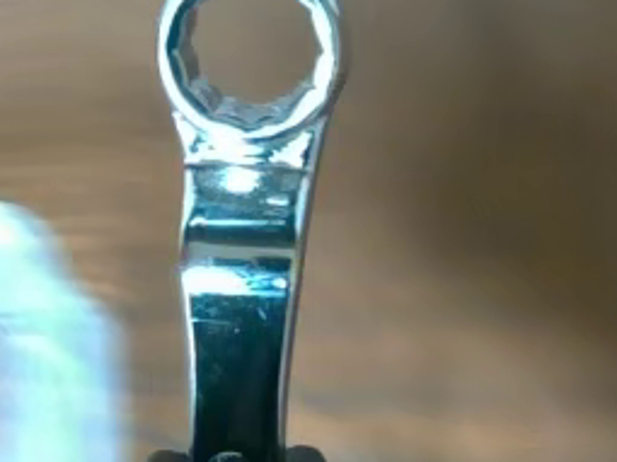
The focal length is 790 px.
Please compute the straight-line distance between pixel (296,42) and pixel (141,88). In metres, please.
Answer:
About 0.06 m.
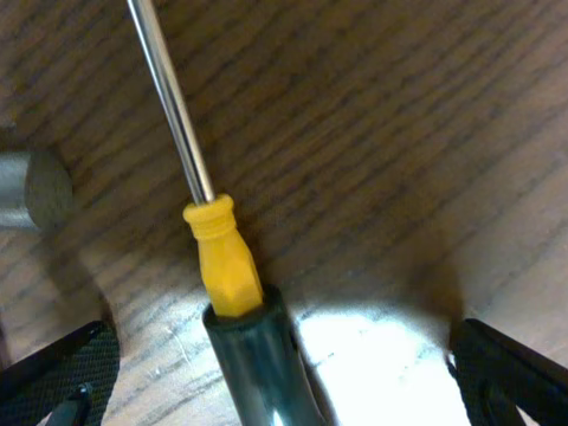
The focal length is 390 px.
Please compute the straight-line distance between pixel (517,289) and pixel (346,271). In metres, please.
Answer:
About 0.04 m.
